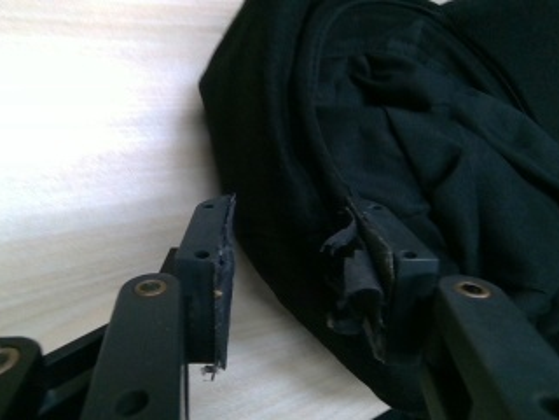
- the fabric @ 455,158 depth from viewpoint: 7.1 in
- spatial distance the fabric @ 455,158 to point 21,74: 7.4 in
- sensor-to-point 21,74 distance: 5.6 in
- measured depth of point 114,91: 6.3 in
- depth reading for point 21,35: 5.7 in
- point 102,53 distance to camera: 6.3 in
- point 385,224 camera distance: 3.6 in
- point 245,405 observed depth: 5.9 in
